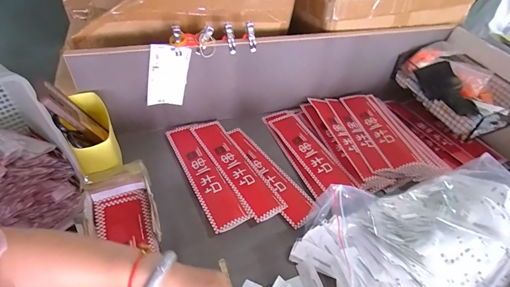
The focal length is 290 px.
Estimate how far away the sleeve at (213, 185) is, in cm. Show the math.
Opposite edges: (182, 126), (235, 227)
Actual size ≈ 23.4 cm
Apparent size = √((235 - 182)² + (227 - 126)²) = 114 px
Depth = focal length · actual size / apparent size = 290 · 23.4 / 114 = 59.5 cm
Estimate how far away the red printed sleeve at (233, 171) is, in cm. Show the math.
Opposite edges: (197, 124), (273, 215)
Actual size ≈ 25.2 cm
Apparent size = √((273 - 197)² + (215 - 124)²) = 119 px
Depth = focal length · actual size / apparent size = 290 · 25.2 / 119 = 61.4 cm
